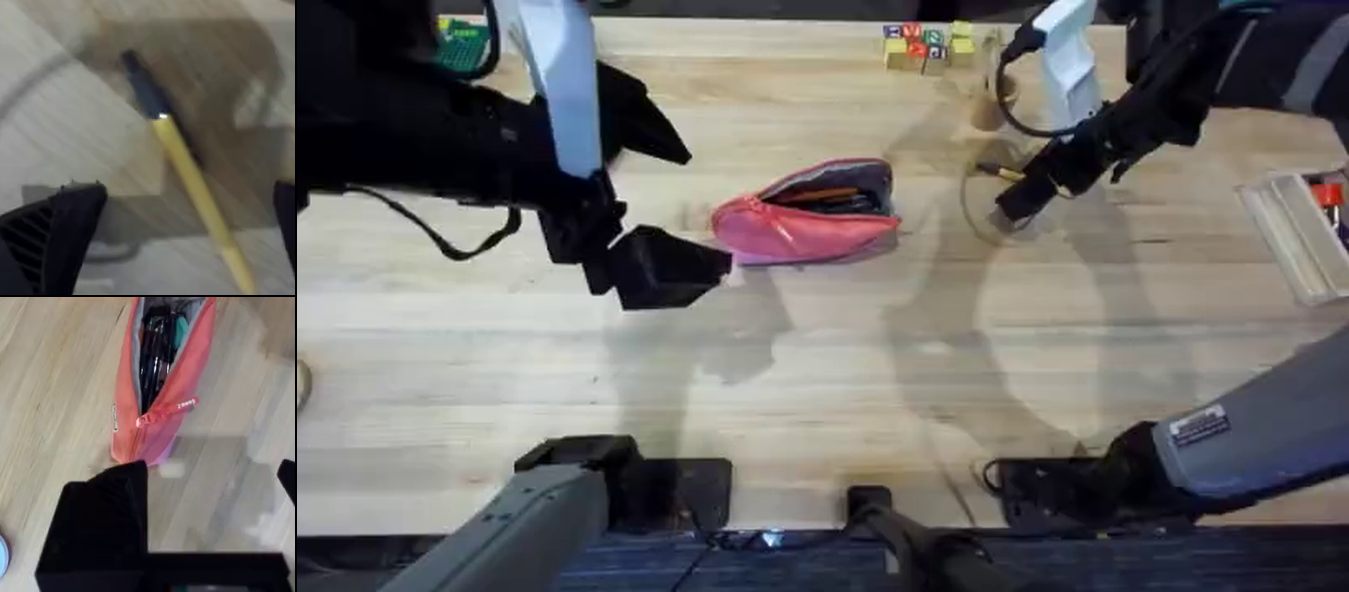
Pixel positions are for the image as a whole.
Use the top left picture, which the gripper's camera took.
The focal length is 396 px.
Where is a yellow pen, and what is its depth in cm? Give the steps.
Pixel: (193, 198)
Endpoints: (126, 52), (255, 289)
Size in pixels = sqrt((255 - 126)^2 + (289 - 52)^2) = 270 px
Physical size ≈ 13.9 cm
Depth = focal length * physical size / size in pixels = 396 * 13.9 / 270 = 20.4 cm
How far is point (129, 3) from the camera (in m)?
0.17
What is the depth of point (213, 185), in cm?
19.7
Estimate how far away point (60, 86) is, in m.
0.18
